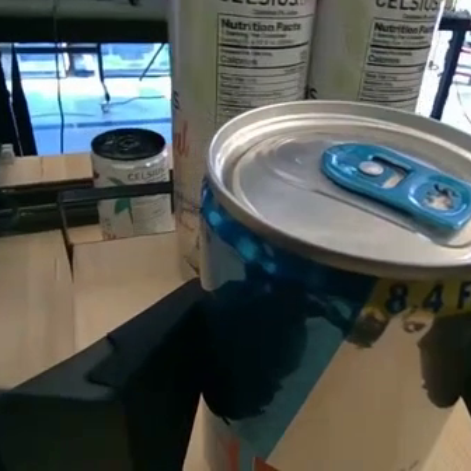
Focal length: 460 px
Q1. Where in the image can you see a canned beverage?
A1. (369, 189)

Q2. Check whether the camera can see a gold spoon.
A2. no

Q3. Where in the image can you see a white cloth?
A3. not in this picture

